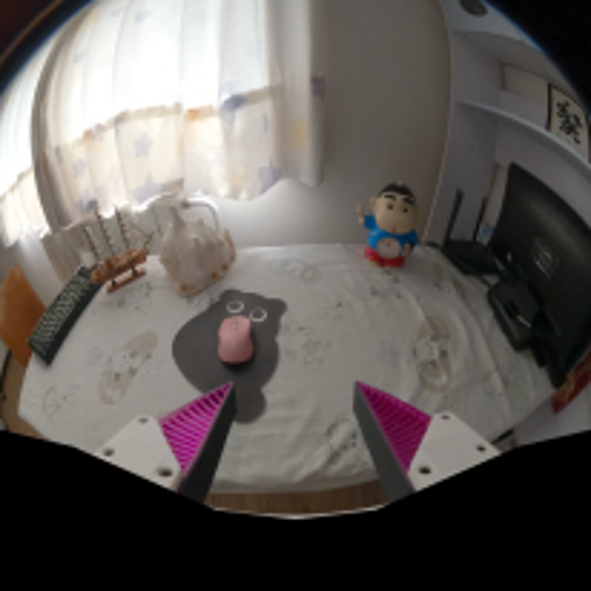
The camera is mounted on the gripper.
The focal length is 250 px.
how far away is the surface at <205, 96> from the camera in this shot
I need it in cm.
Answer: About 50 cm
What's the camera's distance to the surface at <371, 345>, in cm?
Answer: About 48 cm
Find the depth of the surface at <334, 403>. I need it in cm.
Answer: About 40 cm
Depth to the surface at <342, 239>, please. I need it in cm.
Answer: About 98 cm
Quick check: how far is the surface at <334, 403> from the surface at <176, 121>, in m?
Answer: About 0.90 m
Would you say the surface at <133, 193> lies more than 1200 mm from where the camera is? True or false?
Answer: False
